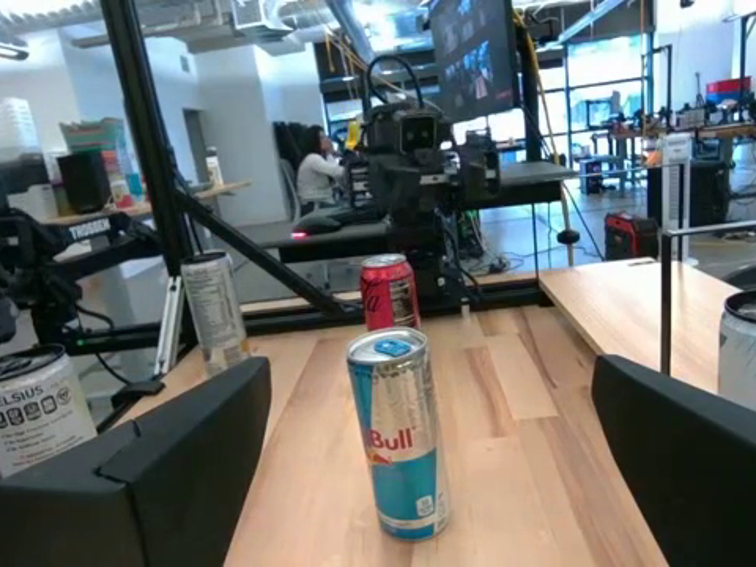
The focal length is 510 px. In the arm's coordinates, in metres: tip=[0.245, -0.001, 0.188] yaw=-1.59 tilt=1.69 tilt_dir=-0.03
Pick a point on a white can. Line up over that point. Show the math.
White can: pixel (24, 388)
Spot straight below the gripper: below the picture
Gap right in the picture ≈ -0.240 m
Gap up in the picture ≈ 0.178 m
Picture right, in the arm's axes = (cos(yaw), sin(yaw)) = (cos(-1.59), sin(-1.59)) = (-0.019, -1.000)
Picture up, in the arm's axes = (-sin(yaw), cos(yaw)) = (1.000, -0.019)
Move = gap right · picture right + gap up · picture up = -0.240 · (-0.019, -1.000) + 0.178 · (1.000, -0.019) = (0.183, 0.237) m
Target = tip + move = (0.245, -0.001) + (0.183, 0.237) = (0.428, 0.236) m
Distance to move = √(0.183² + 0.237²) = 0.299 m
Already lined up (within 0.02 m)? 0.299 ≥ 0.02, so no
